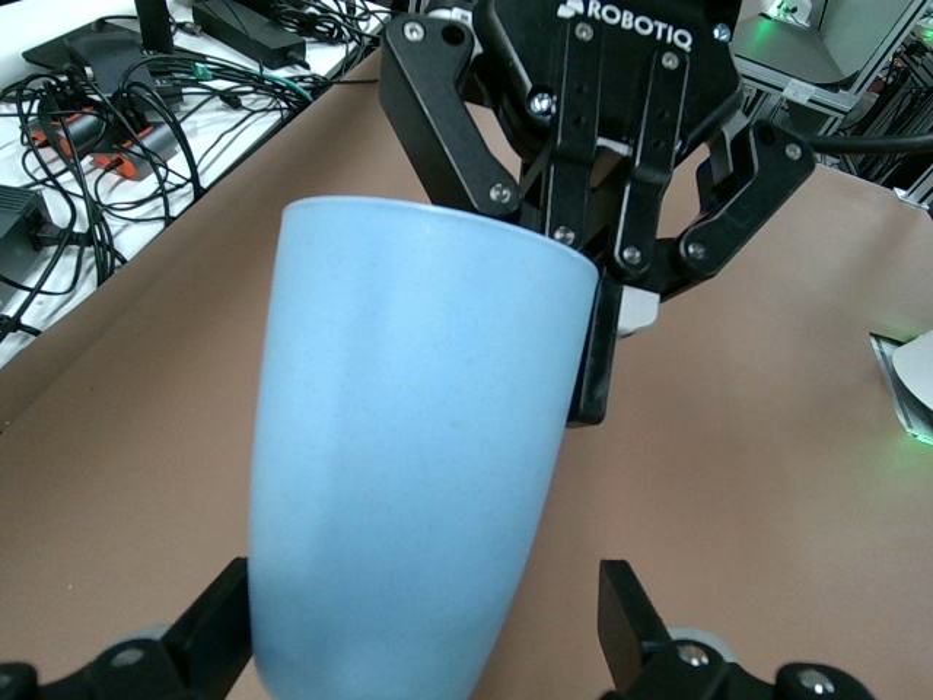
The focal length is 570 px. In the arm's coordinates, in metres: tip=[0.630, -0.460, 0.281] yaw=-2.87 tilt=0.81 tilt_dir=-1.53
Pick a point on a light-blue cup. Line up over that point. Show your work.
Light-blue cup: pixel (426, 334)
Spot straight below the gripper: (435, 570)
Error right in the image ~ -0.017 m
Error up in the image ~ 0.011 m
Image right, in the arm's axes = (cos(yaw), sin(yaw)) = (cos(-2.87), sin(-2.87)) = (-0.963, -0.268)
Image up, in the arm's axes = (-sin(yaw), cos(yaw)) = (0.268, -0.963)
Move = error right * image right + error up * image up = -0.017 * (-0.963, -0.268) + 0.011 * (0.268, -0.963) = (0.019, -0.006) m
Target = tip + move = (0.630, -0.460) + (0.019, -0.006) = (0.649, -0.466) m
Distance to move = sqrt(0.019**2 + (-0.006)**2) = 0.01992 m
Lined up before the move (within 0.02 m)? 0.01992 < 0.02, so yes
